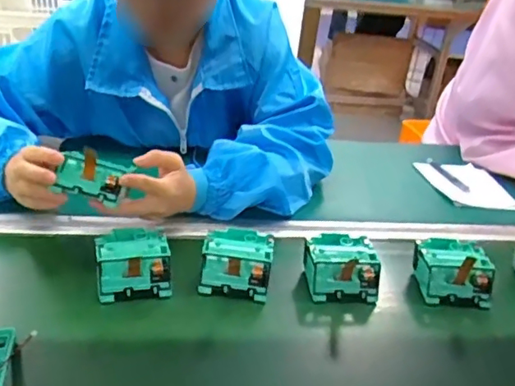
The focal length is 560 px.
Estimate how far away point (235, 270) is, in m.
0.59
